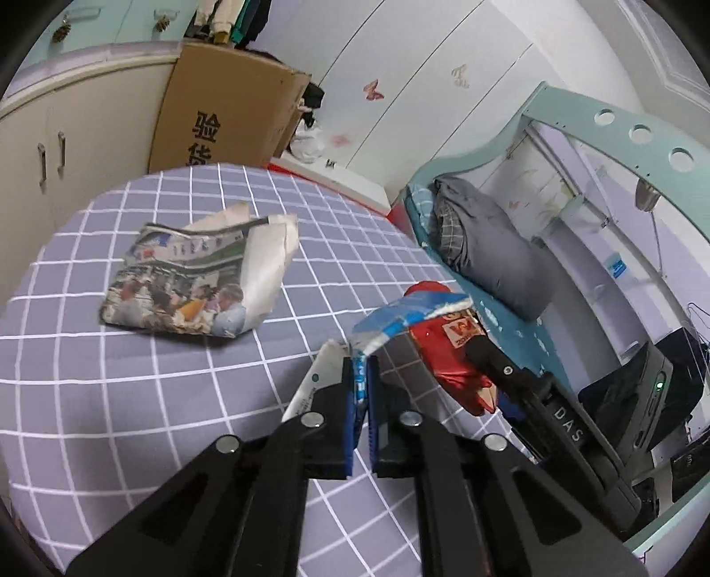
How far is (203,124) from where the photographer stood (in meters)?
0.676

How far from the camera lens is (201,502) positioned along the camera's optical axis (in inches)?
1.50

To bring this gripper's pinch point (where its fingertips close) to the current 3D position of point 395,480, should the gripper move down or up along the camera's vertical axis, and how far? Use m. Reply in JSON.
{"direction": "down", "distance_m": 0.101}

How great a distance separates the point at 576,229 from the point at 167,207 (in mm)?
2259

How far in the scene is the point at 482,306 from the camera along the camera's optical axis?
119.1cm

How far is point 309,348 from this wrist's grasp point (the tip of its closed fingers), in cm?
8.8

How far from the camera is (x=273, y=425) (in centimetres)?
15.5

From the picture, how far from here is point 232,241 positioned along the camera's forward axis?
0.187m

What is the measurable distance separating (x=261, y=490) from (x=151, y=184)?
0.316 meters

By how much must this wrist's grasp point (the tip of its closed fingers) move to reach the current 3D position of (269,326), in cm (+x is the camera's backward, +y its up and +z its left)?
(-7.2, 1.1, 6.7)

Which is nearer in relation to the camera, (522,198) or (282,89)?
(282,89)

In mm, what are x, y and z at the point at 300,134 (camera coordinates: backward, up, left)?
(-1153, 793, 278)

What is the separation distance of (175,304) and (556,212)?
7.778 feet

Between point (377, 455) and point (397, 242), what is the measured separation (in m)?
0.380

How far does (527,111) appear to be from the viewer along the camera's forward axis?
3.676ft

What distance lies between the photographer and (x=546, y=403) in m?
0.124

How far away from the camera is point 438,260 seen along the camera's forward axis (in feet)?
3.904

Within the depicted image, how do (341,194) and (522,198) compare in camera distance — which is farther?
(522,198)

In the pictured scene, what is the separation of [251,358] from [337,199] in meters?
0.305

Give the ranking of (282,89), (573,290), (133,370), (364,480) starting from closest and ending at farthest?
(133,370) → (364,480) → (282,89) → (573,290)

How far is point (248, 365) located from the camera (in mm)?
173

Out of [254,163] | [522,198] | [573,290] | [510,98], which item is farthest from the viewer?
[522,198]

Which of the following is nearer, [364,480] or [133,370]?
[133,370]

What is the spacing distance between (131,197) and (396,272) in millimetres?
333

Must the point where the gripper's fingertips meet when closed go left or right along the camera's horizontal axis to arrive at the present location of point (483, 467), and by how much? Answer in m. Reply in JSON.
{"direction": "right", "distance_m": 0.033}

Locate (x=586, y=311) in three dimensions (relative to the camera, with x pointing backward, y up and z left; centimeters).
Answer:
(-131.3, -10.2, -150.5)

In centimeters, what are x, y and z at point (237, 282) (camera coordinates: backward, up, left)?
(-16.1, 0.9, 7.6)
